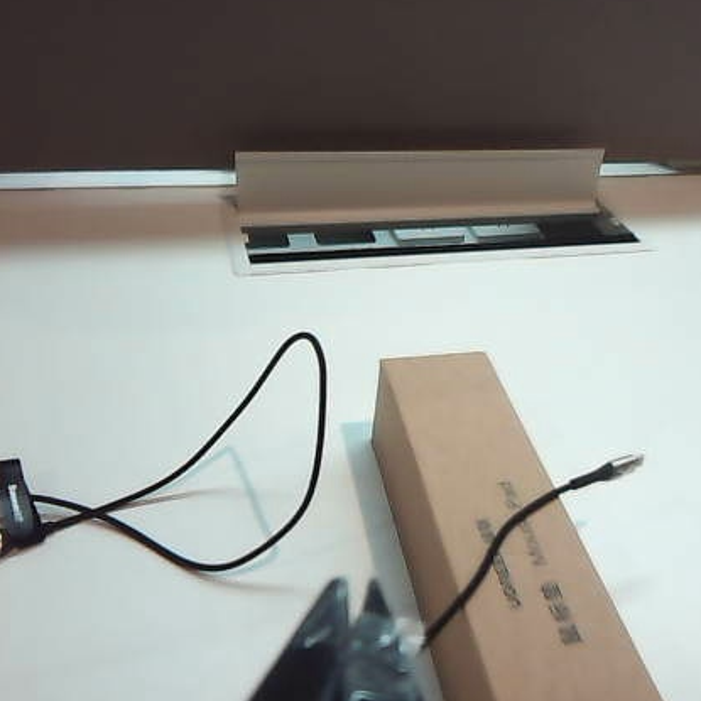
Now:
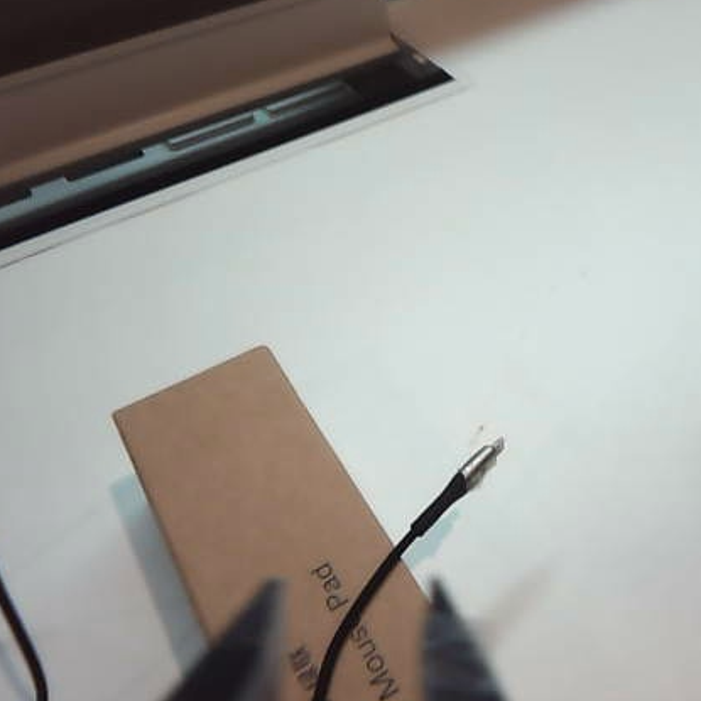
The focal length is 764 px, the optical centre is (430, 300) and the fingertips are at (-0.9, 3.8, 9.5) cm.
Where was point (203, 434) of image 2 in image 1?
[437, 388]
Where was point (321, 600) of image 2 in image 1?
[502, 500]
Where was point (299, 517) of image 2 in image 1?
[495, 452]
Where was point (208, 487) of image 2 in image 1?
[437, 416]
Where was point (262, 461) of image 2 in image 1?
[474, 415]
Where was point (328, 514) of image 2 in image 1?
[514, 457]
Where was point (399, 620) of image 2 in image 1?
[553, 528]
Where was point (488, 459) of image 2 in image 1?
[630, 464]
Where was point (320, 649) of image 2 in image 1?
[497, 524]
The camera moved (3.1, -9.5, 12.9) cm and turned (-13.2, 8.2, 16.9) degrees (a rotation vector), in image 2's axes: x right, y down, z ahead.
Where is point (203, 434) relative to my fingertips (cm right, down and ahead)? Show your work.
Same point in image 1: (437, 388)
Lens distortion: small
Without the rotation = (437, 388) rotated by (13.2, -8.2, -16.9) degrees = (328, 224)
Shift in y = 224 - 434 = -210 px
Pixels from centre = 224 - 300 = -76 px
Depth = (focal length * move down - pixels from centre * move ahead) / shift = (764 * (-9.5) - (-76) * 12.9) / (-210) = (-7258 - (-980.4)) / (-210) = -6277.6 / (-210) = 29.9 cm
Right of the camera = (x - centre x) * depth / focal length = (203 - 430) * 29.9 / 764 = -8.9 cm
Down from the camera = (y - centre y) * depth / focal length = (434 - 300) * 29.9 / 764 = 5.2 cm
From the fingertips = (right, down, depth) - fingertips = (-8.9, 5.2, 29.9) - (-0.9, 3.8, 9.5) = (-8.0, 1.4, 20.4) cm
Between the fingers? no
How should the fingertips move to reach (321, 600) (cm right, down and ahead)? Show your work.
Same point in image 1: (502, 500)
Lens distortion: small
Without the rotation = (502, 500) rotated by (13.2, -8.2, -16.9) degrees = (421, 309)
Shift in y = 309 - 600 = -291 px
Pixels from centre = 309 - 300 = 9 px
Depth = (focal length * move down - pixels from centre * move ahead) / shift = (764 * (-9.5) - 9 * 12.9) / (-291) = (-7258 - 116.1) / (-291) = -7374.1 / (-291) = 25.3 cm
Right of the camera = (x - centre x) * depth / focal length = (321 - 430) * 25.3 / 764 = -3.6 cm
Down from the camera = (y - centre y) * depth / focal length = (600 - 300) * 25.3 / 764 = 9.9 cm
From the fingertips = (right, down, depth) - fingertips = (-3.6, 9.9, 25.3) - (-0.9, 3.8, 9.5) = (-2.7, 6.1, 15.8) cm
Between the fingers? no
